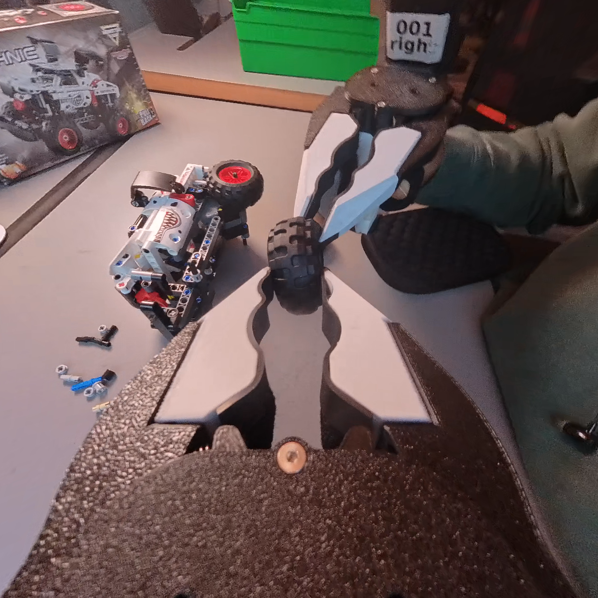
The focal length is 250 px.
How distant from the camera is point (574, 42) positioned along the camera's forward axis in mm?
780

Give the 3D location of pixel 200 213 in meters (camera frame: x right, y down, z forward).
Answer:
(-0.101, -0.087, 0.256)

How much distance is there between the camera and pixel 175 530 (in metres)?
0.04

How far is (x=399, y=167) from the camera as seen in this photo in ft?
0.51

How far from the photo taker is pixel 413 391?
0.07 metres

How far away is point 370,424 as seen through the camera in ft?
0.21

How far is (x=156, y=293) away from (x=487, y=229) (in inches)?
15.74

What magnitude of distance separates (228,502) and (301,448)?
0.054 ft

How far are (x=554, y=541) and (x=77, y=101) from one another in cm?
71.3

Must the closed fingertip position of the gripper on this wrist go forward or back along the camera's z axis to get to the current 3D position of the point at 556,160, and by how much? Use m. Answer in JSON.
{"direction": "forward", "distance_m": 0.130}

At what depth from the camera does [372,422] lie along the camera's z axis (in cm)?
6.4

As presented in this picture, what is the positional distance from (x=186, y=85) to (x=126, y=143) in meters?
0.22

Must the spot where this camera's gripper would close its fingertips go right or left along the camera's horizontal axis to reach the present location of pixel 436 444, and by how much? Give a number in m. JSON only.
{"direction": "right", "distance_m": 0.032}

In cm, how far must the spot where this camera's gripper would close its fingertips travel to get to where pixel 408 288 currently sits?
18.4

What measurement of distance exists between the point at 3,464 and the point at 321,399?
0.25 metres

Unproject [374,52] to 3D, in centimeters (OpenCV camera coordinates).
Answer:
(15.3, -49.8, 50.7)

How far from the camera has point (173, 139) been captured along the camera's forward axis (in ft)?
1.48

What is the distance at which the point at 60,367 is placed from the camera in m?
0.23

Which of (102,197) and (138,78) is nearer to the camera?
(102,197)

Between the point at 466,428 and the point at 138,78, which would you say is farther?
the point at 138,78

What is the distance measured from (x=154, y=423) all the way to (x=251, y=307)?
0.169 feet

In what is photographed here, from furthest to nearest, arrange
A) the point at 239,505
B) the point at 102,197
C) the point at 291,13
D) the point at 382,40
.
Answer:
1. the point at 382,40
2. the point at 291,13
3. the point at 102,197
4. the point at 239,505

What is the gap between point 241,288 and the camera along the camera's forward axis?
0.12 meters

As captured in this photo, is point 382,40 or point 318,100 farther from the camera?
point 382,40

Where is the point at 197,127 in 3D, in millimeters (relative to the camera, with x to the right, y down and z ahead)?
(-193, -326, 478)

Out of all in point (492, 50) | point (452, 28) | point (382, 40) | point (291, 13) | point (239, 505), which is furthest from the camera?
point (492, 50)

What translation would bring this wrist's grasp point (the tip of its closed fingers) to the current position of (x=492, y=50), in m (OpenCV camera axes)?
(0.552, -0.696, 0.564)
